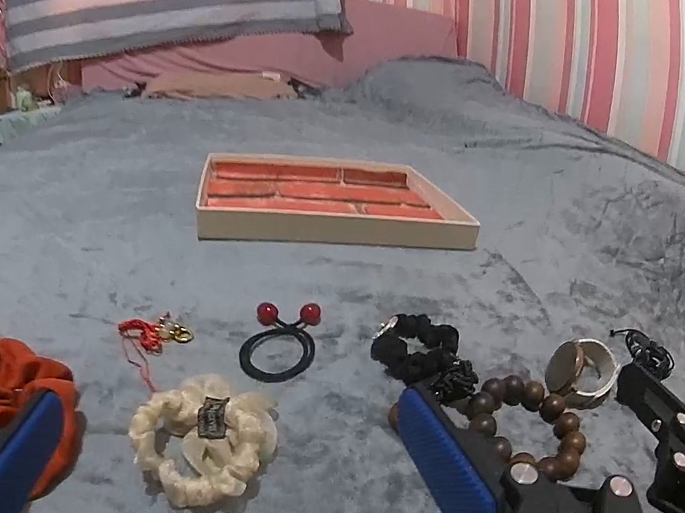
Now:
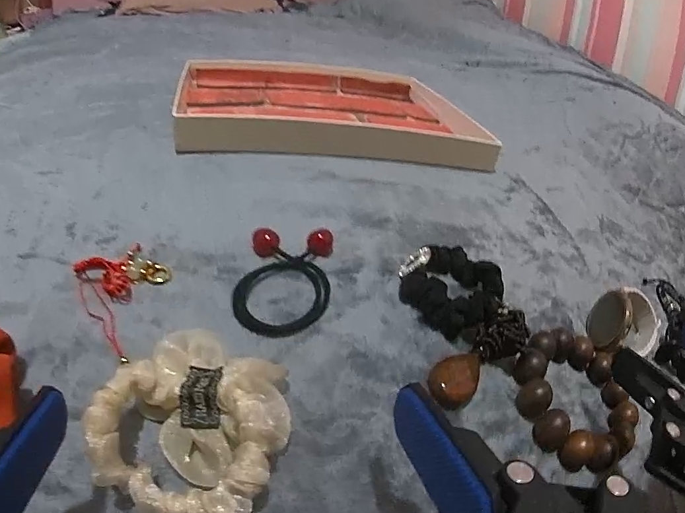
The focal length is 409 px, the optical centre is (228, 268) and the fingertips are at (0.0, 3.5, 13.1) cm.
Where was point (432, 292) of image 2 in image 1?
[395, 349]
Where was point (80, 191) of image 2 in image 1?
[118, 267]
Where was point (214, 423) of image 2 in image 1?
[221, 435]
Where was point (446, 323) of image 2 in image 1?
[405, 373]
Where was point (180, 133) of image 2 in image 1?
[201, 223]
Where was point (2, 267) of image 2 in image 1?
[56, 322]
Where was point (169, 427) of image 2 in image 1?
[189, 438]
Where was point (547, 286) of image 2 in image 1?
[507, 344]
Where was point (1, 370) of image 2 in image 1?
[65, 392]
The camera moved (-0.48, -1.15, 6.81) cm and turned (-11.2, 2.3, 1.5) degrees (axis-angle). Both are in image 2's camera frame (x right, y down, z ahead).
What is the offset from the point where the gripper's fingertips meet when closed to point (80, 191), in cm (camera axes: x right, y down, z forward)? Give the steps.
Same point in image 1: (118, 267)
Lens distortion: too large to triangulate
Depth by eye ≈ 29.6 cm
Right of the camera ≈ -11.4 cm
Down from the camera ≈ -6.0 cm
Offset = (right, down, depth) - fingertips = (-11.4, -6.0, 29.6) - (0.0, 3.5, 13.1) = (-11.4, -9.5, 16.5) cm
Would closing now pinch that exact spot? no
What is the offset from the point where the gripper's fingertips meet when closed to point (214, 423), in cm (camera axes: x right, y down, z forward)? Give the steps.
Same point in image 1: (221, 435)
Lens distortion: small
Without the rotation = (221, 435) rotated by (11.2, -2.3, -1.5) degrees = (208, 348)
Shift in y = 348 - 423 = -75 px
Pixels from centre = 348 - 268 = 80 px
Depth = (focal length · move down - pixels from centre · move ahead) / shift = (409 · (-1.15) - 80 · 6.81) / (-75) = (-470.35 - 544.8) / (-75) = -1015.15 / (-75) = 13.5 cm
Right of the camera ≈ -0.5 cm
Down from the camera ≈ 5.4 cm
Offset = (right, down, depth) - fingertips = (-0.5, 5.4, 13.5) - (0.0, 3.5, 13.1) = (-0.5, 1.9, 0.4) cm
Would closing now pinch that exact spot? no
